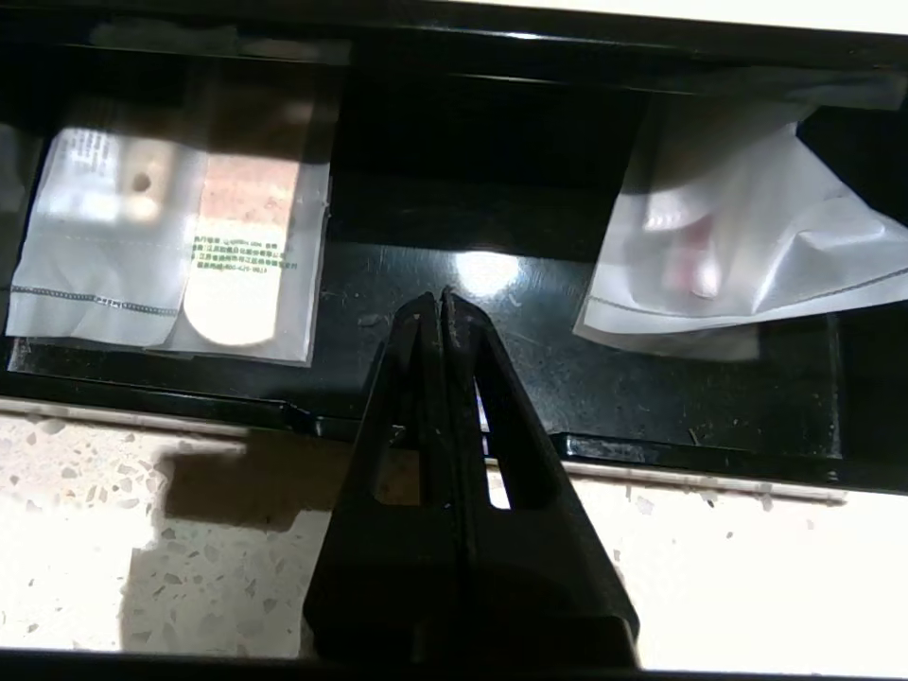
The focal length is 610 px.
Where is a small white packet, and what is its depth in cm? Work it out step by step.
Location: (99, 275)
Edge pixels: (37, 191), (193, 217)
Apparent size = sqrt((193 - 37)**2 + (217 - 191)**2) = 158 px
Actual size ~ 4.1 cm
Depth = focal length * actual size / apparent size = 610 * 4.1 / 158 = 15.8 cm
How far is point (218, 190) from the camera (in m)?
0.15
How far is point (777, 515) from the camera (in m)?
0.14
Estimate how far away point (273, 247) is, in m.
0.15
